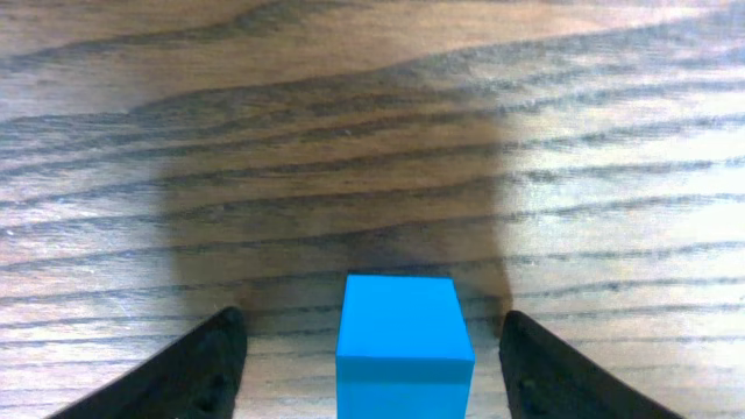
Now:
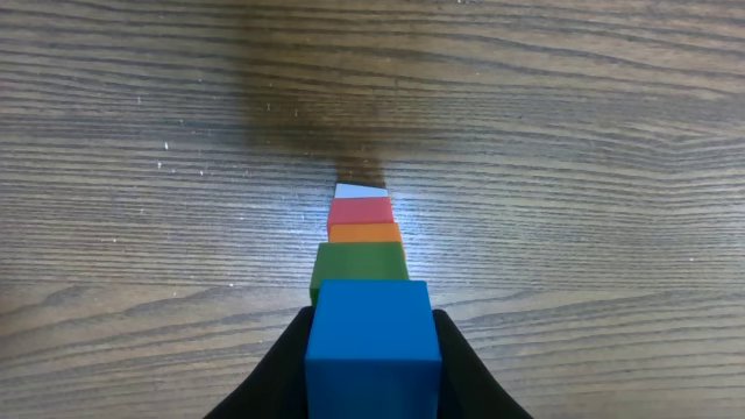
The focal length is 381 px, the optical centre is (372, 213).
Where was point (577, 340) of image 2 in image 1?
[465, 190]
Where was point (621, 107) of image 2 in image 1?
out of view
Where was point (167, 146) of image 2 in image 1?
out of view
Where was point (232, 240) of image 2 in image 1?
out of view
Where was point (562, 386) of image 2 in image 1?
hidden
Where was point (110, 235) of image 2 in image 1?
out of view
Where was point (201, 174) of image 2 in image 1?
out of view
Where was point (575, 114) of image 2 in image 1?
out of view
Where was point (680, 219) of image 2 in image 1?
out of view
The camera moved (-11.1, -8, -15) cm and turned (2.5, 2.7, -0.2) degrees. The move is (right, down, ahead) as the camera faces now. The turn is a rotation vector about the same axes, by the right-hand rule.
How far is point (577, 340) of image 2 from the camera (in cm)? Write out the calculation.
Match in image 1: (465, 190)
Lens distortion: small
Corrected for the turn = (465, 190) rotated by (-2.5, -2.7, 0.2) degrees = (446, 207)
Shift in y = 207 - 340 = -133 px
Pixels from centre = 207 - 213 = -6 px
Depth = (focal length * move down - pixels from centre * move ahead) / shift = (381 * (-8) - (-6) * (-15)) / (-133) = (-3048 - 90) / (-133) = -3138 / (-133) = 23.6 cm
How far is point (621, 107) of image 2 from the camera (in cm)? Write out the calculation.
Match in image 1: out of view, so can't triangulate
Depth by eye ~ 18.4 cm
